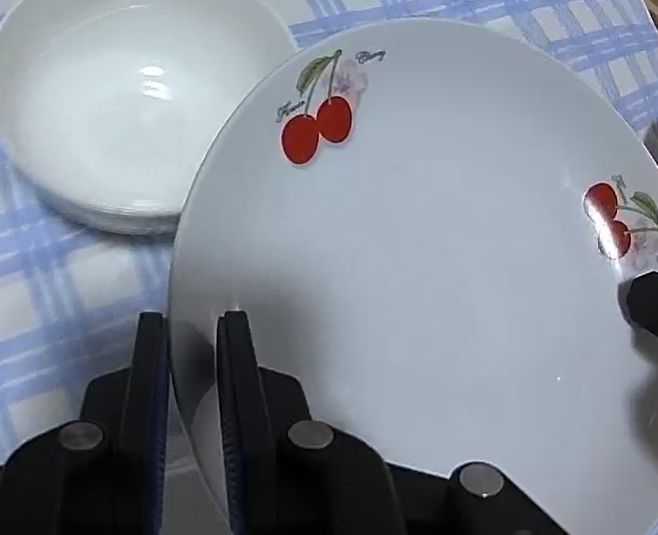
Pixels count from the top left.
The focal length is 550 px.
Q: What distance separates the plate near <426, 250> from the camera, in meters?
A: It's roughly 0.176 m from the lens.
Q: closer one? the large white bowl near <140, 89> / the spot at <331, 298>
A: That's the spot at <331, 298>.
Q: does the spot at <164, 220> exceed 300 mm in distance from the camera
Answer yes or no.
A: no
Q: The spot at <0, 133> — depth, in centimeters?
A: Estimated at 17.3 cm.
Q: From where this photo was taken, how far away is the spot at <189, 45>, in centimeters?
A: About 24.8 cm.
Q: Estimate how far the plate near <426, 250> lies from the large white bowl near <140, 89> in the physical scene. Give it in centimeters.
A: Best guess: 16.8 cm.
